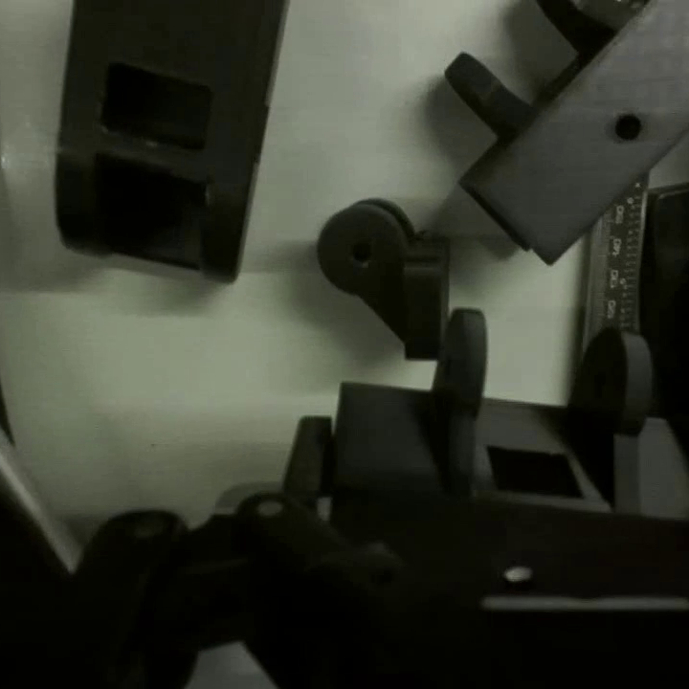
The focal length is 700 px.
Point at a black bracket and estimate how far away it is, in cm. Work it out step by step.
Location: (170, 60)
Edge pixels: (62, 108), (261, 141)
Apparent span = √((261 - 62)² + (141 - 108)²) = 202 px
Physical span ≈ 4.5 cm
Distance = focal length × physical span / apparent span = 700 × 4.5 / 202 = 15.6 cm
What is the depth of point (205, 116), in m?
0.167
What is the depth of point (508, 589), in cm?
13.5
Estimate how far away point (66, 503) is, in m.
0.235
